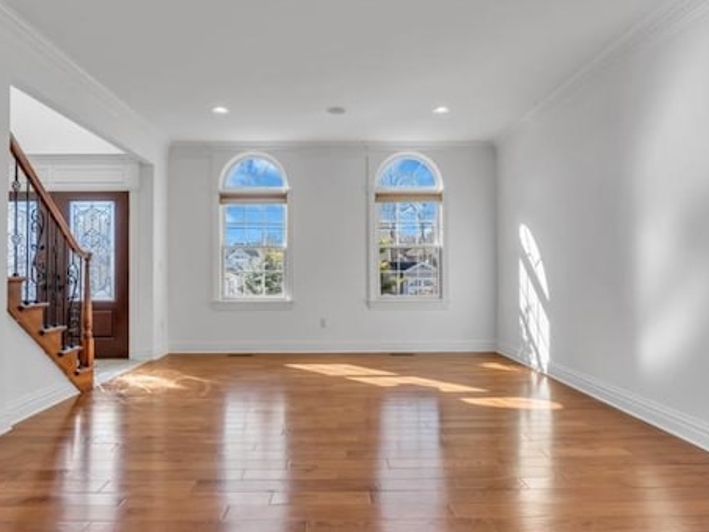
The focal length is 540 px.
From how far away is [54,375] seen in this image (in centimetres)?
428

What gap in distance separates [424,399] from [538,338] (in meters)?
1.94

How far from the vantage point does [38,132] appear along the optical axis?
19.5 ft

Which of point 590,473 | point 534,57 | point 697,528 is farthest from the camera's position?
point 534,57

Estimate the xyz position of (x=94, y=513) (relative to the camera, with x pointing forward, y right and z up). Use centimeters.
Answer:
(218, -106, -101)

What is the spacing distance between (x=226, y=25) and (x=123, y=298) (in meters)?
3.91

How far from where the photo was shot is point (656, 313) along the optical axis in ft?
11.8

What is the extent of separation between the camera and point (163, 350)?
672 cm

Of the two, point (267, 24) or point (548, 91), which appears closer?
point (267, 24)

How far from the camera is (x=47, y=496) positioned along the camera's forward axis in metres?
2.35

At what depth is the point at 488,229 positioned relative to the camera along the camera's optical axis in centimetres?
713

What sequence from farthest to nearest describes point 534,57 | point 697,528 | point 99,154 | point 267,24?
point 99,154
point 534,57
point 267,24
point 697,528

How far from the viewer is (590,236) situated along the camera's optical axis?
4.51m

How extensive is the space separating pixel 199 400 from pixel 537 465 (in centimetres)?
259

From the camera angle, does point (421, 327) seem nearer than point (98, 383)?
No

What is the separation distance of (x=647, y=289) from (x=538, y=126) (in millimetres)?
2516

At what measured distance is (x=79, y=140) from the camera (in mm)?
6195

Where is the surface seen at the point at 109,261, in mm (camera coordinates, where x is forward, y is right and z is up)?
(6396, -2946, 57)

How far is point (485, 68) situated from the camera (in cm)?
451

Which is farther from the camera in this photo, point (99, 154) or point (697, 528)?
point (99, 154)

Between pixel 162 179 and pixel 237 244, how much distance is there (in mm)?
1220

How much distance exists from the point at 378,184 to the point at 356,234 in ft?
2.37

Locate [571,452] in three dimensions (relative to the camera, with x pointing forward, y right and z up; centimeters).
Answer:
(303, 119, -102)
